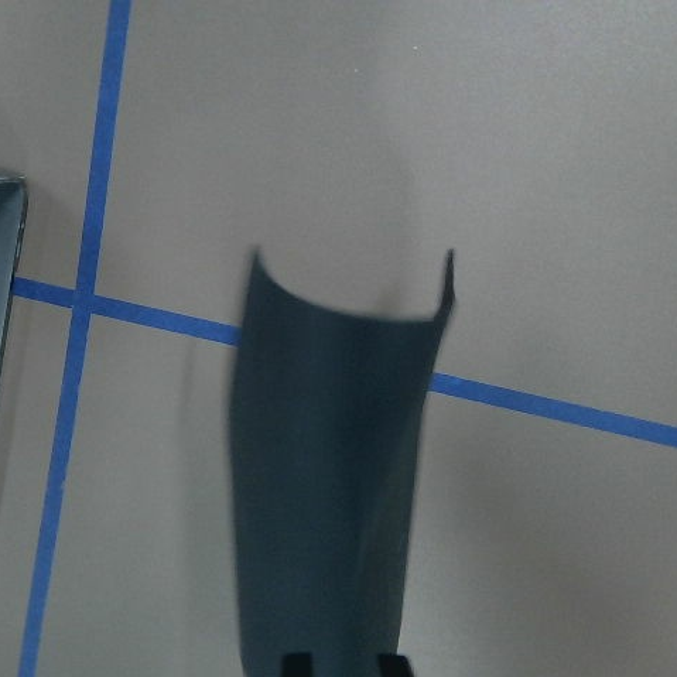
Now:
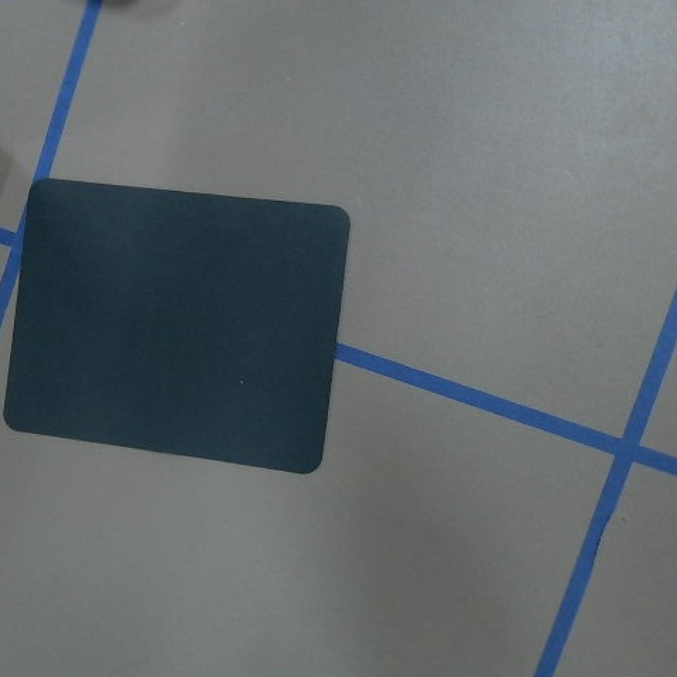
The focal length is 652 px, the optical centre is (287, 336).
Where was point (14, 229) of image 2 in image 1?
[71, 285]
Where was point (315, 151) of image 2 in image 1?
[460, 145]
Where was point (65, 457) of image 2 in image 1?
[183, 546]
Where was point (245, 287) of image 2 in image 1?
[381, 331]
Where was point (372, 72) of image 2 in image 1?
[531, 25]
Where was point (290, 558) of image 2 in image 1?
[464, 630]
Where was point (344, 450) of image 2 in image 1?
[521, 510]
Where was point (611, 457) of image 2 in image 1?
out of view
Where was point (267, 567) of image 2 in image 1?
[438, 641]
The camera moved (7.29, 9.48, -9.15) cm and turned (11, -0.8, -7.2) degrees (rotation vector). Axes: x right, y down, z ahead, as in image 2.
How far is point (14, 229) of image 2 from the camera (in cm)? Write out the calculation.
Same point in image 1: (71, 285)
Lens distortion: small
Without the rotation = (71, 285) rotated by (-11, 0.8, 7.2) degrees = (81, 384)
Shift in y = 384 − 229 = 155 px
Pixels from centre = 384 − 336 = 48 px
Depth = (focal length × move down − pixels from centre × move ahead) / shift = (652 × 9.48 − 48 × (-9.15)) / 155 = (6180.96 − (-439.2)) / 155 = 6620.16 / 155 = 42.7 cm
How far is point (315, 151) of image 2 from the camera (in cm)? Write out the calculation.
Same point in image 1: (460, 145)
Lens distortion: small
Without the rotation = (460, 145) rotated by (-11, 0.8, 7.2) degrees = (478, 297)
Shift in x = 478 − 315 = 163 px
Pixels from centre = 478 − 287 = 191 px
Depth = (focal length × move right − pixels from centre × move ahead) / shift = (652 × 7.29 − 191 × (-9.15)) / 163 = (4753.08 − (-1747.65)) / 163 = 6500.73 / 163 = 39.9 cm
